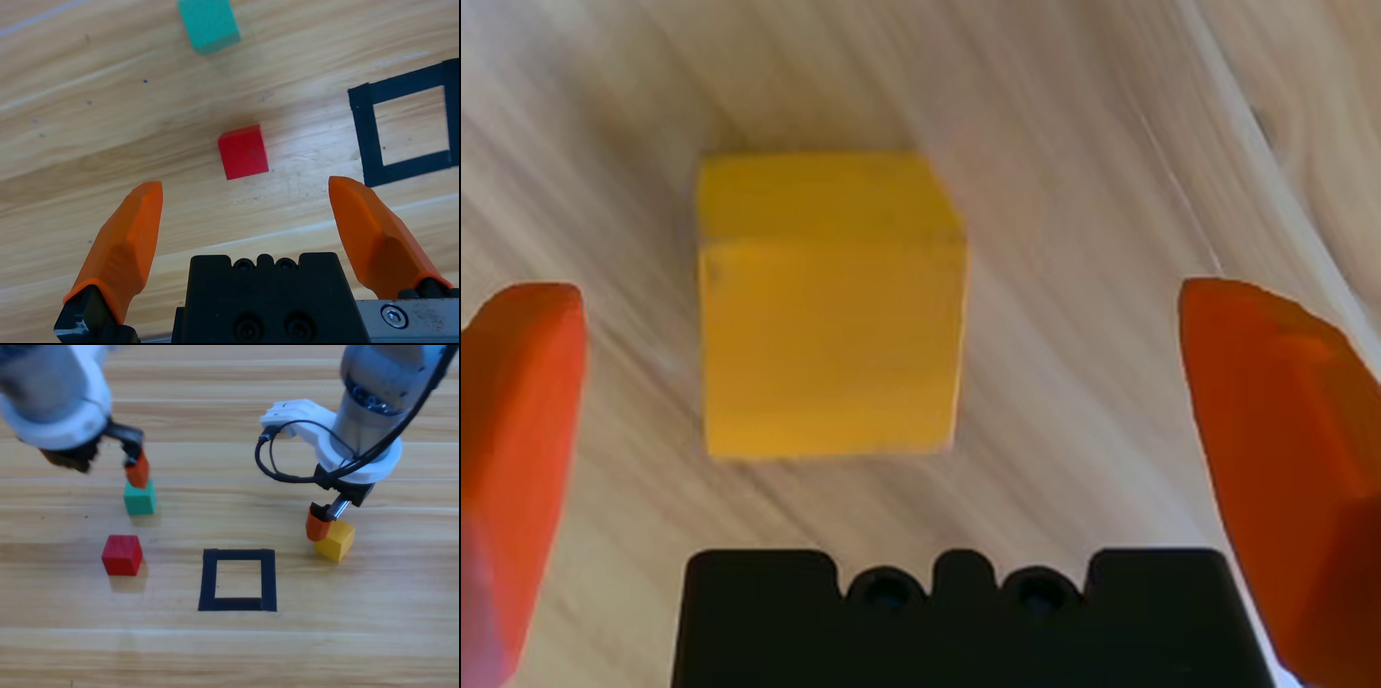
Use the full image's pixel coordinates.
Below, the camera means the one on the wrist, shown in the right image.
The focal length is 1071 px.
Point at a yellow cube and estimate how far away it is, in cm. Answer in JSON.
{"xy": [829, 303], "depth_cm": 15.8}
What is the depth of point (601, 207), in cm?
19.0
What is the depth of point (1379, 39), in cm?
19.5
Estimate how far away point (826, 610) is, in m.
0.078
